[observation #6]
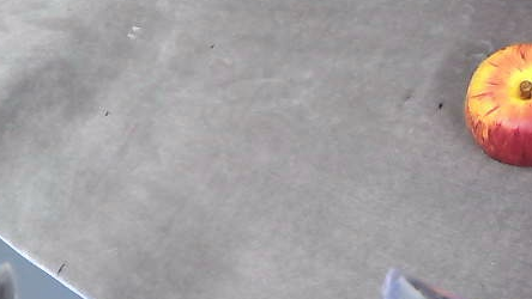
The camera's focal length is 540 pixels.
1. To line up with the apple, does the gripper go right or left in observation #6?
right
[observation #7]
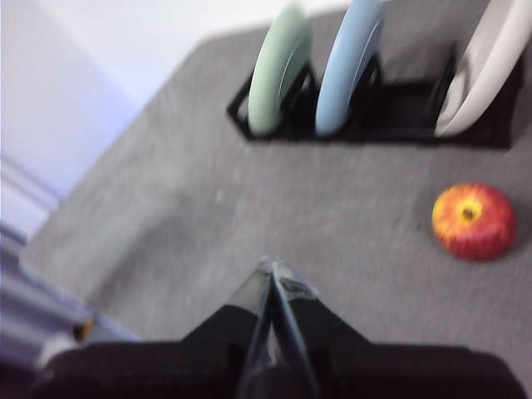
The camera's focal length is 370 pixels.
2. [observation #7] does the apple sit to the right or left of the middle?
right
